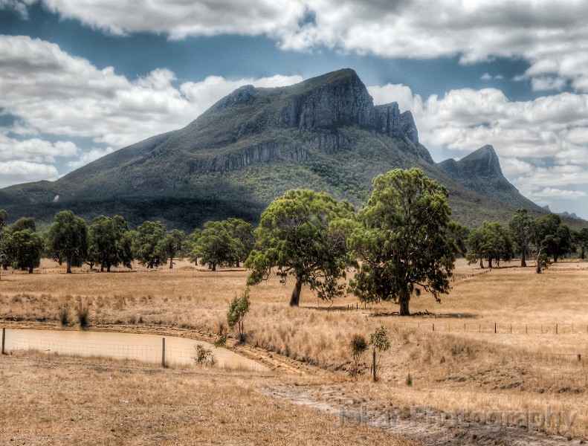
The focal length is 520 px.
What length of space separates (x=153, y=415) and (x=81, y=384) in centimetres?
533

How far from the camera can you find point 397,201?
4619 centimetres

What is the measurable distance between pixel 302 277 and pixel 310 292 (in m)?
21.7

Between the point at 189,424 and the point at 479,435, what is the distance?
7904 mm

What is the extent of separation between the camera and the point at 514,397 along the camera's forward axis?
20422 mm

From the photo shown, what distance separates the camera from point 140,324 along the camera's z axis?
143ft

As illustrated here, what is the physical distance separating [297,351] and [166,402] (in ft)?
54.6

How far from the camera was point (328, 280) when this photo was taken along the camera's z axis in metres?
48.5

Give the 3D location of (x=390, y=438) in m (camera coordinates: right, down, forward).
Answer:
(2.59, 5.77, 14.05)

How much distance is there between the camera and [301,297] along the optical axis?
62031 mm

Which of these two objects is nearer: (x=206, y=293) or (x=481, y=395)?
(x=481, y=395)

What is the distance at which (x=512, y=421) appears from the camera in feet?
49.4

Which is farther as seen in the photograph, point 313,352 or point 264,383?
point 313,352

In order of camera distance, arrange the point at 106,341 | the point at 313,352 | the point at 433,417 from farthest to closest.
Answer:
the point at 106,341
the point at 313,352
the point at 433,417

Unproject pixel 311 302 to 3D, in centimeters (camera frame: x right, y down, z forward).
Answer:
(196, 869, 5744)

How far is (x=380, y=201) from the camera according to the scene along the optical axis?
45875mm

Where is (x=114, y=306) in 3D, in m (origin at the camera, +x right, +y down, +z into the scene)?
(-16.12, 7.52, 47.09)

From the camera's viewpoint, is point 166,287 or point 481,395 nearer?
point 481,395

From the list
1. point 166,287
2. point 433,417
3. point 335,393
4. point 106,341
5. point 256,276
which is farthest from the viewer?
point 166,287

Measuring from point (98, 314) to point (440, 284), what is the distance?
2941 centimetres

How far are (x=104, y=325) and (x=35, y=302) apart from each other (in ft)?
29.3

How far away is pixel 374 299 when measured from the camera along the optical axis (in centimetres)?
4494

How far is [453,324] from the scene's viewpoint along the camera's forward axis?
38.4m
